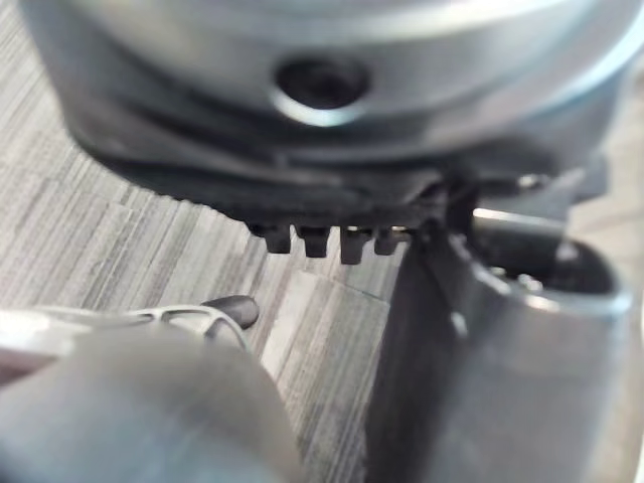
Query: Checking: how far is the surface at 211,250 from the surface at 27,399? Tell me briefly.
Result: My estimate is 51.4 centimetres.
Query: I want to know how far the surface at 485,271 is from the camera. Tell me briefly.
Result: It's 4.5 centimetres away.
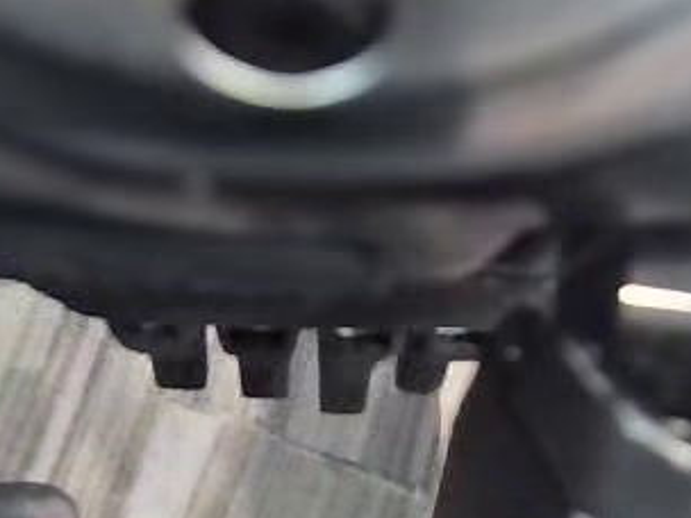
Query: Checking: how far is the surface at 78,466 from the surface at 580,141? Tell me briefly.
Result: My estimate is 57.7 centimetres.
Query: I want to know how far the surface at 662,71 is from the camera. Tell me briefly.
Result: It's 4.5 centimetres away.
